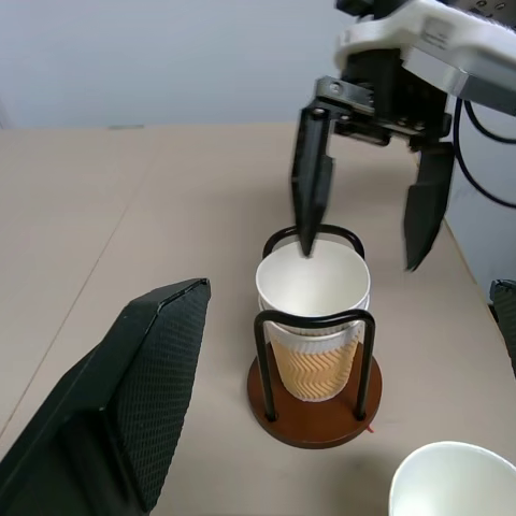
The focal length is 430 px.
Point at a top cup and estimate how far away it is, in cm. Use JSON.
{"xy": [315, 284], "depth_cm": 29.2}
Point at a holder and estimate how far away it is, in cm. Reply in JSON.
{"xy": [315, 403], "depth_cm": 31.3}
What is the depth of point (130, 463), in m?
0.064
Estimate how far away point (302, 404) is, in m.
0.313
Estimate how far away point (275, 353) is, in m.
0.286
